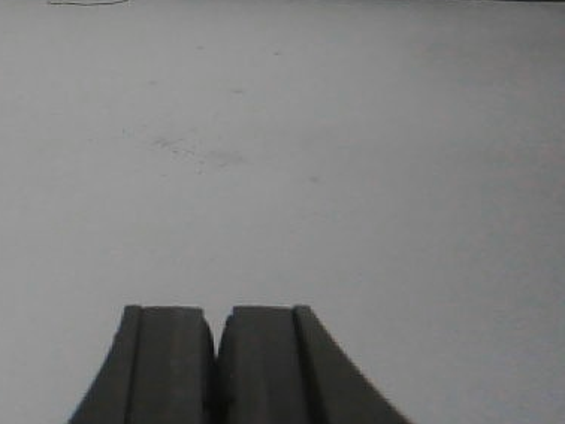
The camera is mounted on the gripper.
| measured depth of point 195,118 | 95.3 in |
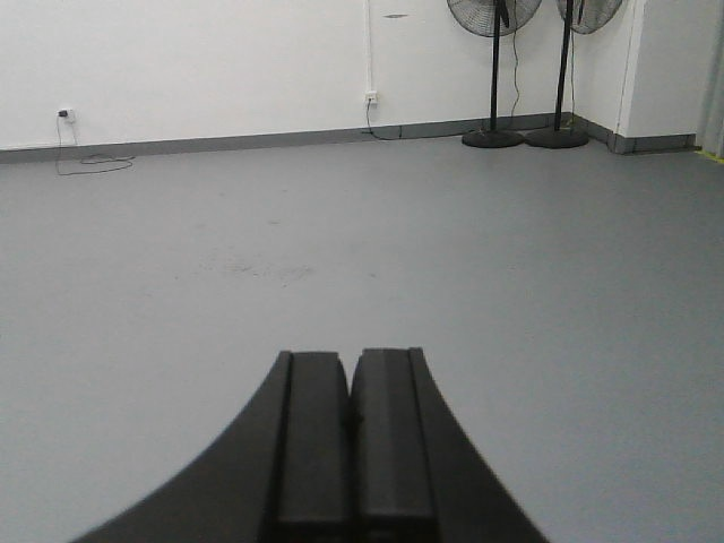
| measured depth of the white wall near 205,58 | 141.5 in |
